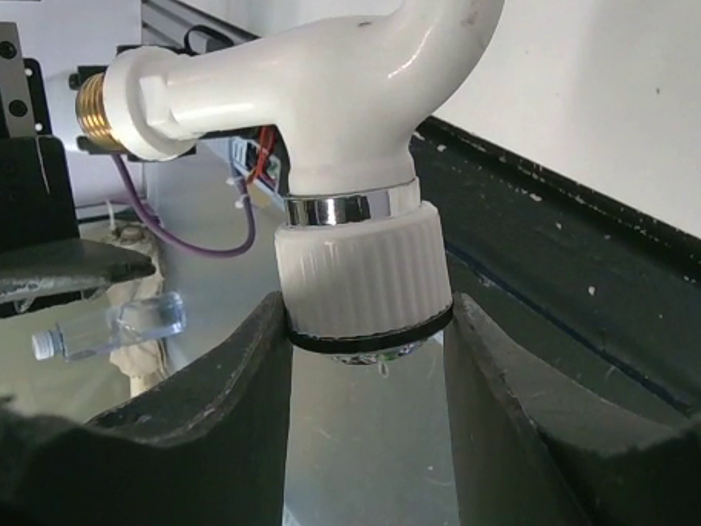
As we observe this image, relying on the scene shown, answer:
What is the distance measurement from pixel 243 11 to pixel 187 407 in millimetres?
538

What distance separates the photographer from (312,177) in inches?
4.78

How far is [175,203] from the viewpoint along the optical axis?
0.792 m

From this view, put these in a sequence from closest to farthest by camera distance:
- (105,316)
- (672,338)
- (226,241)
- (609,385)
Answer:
(672,338) → (609,385) → (226,241) → (105,316)

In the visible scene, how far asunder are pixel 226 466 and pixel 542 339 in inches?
11.68

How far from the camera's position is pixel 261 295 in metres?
0.632

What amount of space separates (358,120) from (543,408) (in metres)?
0.066

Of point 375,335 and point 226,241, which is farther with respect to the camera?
point 226,241

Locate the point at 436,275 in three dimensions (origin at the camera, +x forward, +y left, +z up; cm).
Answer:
(12.6, -1.8, -0.3)

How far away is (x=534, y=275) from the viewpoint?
1.108ft

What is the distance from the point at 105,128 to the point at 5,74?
0.100 metres

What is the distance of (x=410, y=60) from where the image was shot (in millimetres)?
110

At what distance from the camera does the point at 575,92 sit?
0.961 ft

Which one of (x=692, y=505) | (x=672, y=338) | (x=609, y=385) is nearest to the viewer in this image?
(x=692, y=505)

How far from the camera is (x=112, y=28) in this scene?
2.403 feet

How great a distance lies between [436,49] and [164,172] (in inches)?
29.30

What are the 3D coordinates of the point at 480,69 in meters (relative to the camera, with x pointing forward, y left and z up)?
(0.339, -0.075, 0.112)

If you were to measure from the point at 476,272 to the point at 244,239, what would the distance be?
0.331m

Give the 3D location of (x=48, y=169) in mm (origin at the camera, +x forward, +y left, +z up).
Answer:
(219, 109, 34)

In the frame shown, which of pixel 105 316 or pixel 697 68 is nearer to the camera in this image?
pixel 697 68

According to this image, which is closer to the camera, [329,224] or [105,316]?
[329,224]

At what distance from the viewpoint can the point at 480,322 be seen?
0.115 meters

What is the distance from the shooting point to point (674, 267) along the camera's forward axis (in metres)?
0.272
